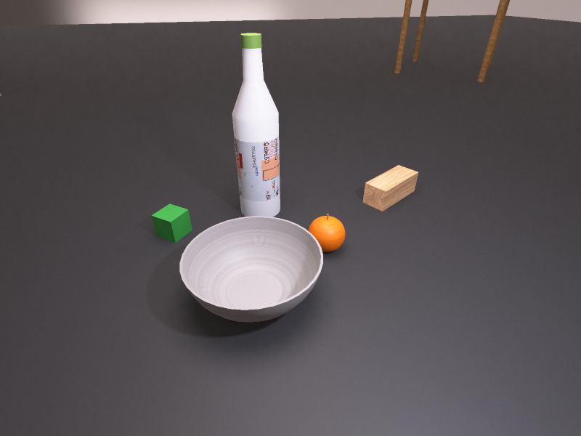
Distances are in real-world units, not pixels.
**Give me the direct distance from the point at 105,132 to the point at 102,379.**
84.4 centimeters

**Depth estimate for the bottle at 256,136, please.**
55.1 centimeters

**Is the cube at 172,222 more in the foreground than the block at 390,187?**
yes

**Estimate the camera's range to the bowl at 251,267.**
52.2 centimeters

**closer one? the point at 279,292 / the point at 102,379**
the point at 102,379

